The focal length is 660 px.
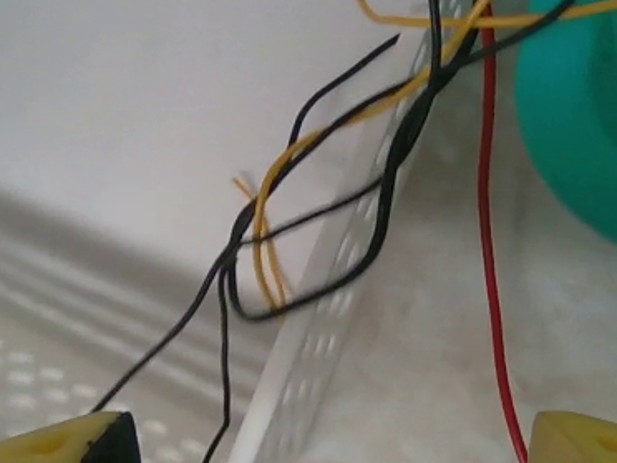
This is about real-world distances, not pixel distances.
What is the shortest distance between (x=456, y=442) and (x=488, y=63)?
130 millimetres

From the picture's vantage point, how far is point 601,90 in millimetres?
122

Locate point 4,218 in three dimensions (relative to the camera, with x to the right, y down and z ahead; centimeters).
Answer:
(-12.8, -0.6, 27.7)

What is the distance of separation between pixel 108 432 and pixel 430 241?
158mm

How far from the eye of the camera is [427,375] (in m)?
0.219

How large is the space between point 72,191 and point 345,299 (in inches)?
5.15

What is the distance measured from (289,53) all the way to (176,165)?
62mm

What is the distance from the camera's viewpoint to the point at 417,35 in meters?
0.156

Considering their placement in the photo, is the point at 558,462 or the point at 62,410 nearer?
the point at 558,462

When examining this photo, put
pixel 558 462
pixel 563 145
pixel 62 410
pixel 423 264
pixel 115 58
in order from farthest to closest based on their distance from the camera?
1. pixel 115 58
2. pixel 423 264
3. pixel 62 410
4. pixel 563 145
5. pixel 558 462

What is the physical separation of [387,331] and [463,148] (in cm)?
6.9

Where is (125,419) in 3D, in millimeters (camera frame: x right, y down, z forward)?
(-25, 26, 92)

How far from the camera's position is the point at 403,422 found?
0.716ft

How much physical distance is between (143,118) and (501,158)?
0.467ft

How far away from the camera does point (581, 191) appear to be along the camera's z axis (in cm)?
11.7

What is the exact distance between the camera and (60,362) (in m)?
0.245

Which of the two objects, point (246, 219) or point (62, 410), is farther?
point (246, 219)

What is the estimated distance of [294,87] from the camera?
9.81 inches

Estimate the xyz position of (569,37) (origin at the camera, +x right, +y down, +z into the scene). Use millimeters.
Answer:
(50, -37, 121)

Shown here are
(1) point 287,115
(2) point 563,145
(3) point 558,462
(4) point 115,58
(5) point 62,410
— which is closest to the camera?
(3) point 558,462

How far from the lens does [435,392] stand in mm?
217

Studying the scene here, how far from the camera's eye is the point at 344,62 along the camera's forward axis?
0.245 metres

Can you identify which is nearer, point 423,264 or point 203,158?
point 423,264
